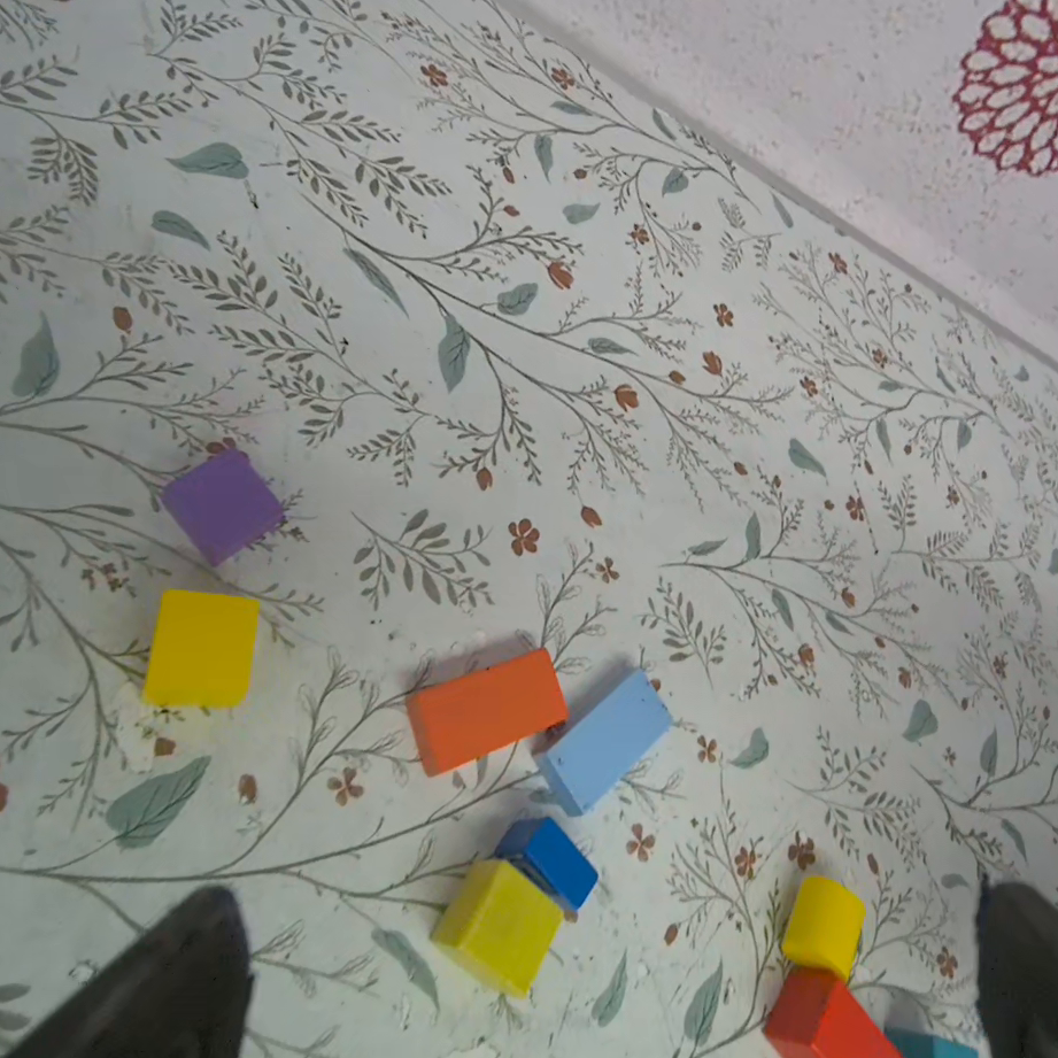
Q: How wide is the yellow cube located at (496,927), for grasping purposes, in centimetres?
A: About 3.6 centimetres
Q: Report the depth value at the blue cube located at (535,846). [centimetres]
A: About 28.4 centimetres
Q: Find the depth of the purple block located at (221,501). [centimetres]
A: About 28.5 centimetres
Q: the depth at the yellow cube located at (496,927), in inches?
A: About 10.5 inches
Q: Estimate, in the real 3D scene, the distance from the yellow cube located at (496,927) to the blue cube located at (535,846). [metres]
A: About 0.028 metres
